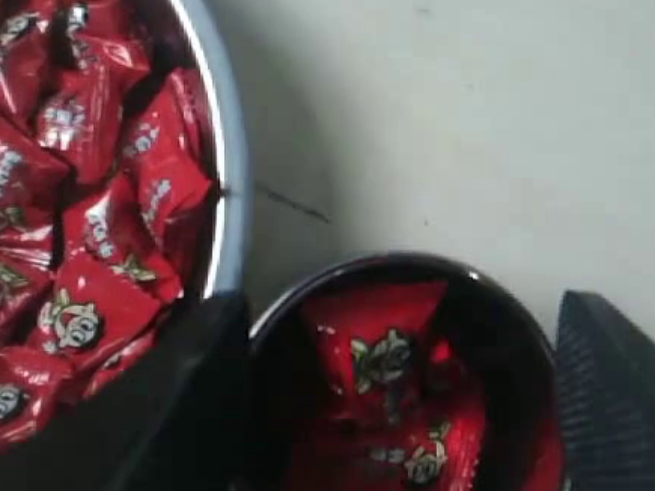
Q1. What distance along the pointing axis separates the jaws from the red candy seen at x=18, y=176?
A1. 82 mm.

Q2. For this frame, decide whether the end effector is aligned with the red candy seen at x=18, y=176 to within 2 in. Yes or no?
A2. No.

